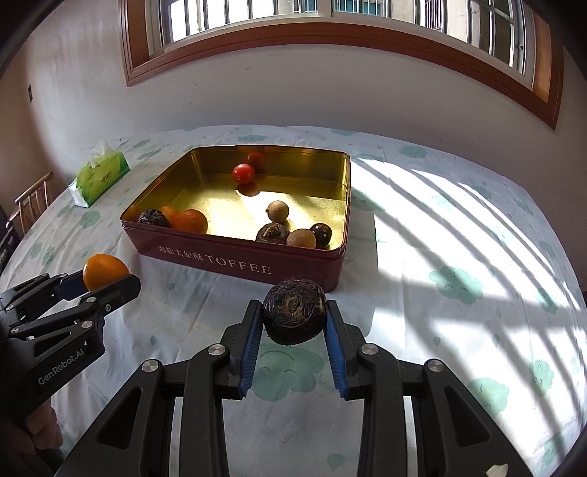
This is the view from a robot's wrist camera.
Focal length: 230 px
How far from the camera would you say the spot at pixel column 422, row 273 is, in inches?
Somewhere near 7.7 inches.
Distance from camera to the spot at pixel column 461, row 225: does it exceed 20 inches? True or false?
False.
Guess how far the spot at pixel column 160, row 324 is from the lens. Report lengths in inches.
6.6 inches, roughly.
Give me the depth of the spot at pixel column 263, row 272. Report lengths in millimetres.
Somewhere near 185 millimetres.
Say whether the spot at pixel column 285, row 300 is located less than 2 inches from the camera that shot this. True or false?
False.
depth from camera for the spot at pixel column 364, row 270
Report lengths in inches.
Estimated at 8.0 inches.
